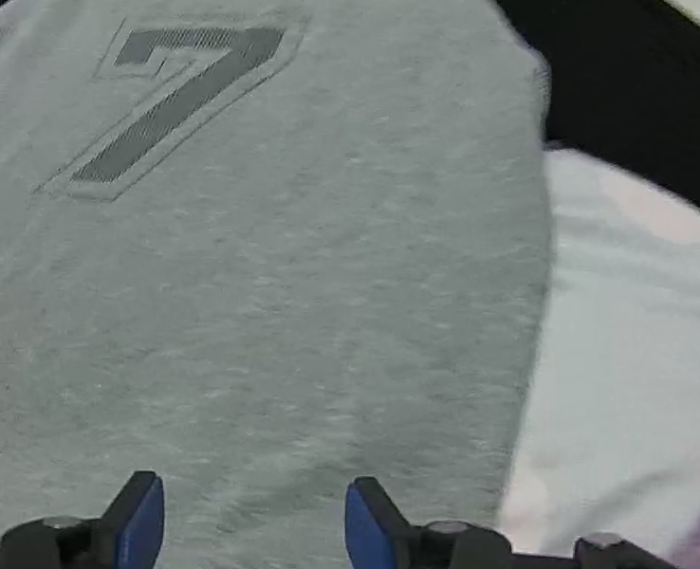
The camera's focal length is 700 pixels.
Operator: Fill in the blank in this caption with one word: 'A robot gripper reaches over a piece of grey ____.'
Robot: Fabric
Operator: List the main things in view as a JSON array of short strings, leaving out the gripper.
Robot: ["grey fabric with a number on it", "white fabric", "black area"]
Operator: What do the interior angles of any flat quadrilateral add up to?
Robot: They add up to 360 degrees.
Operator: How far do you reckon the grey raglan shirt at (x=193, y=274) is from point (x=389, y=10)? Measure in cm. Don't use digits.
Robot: Sixteen centimetres.
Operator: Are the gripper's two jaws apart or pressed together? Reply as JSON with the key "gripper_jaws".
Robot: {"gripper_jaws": "apart"}
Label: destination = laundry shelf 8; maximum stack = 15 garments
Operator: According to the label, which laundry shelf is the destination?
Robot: Laundry shelf 8
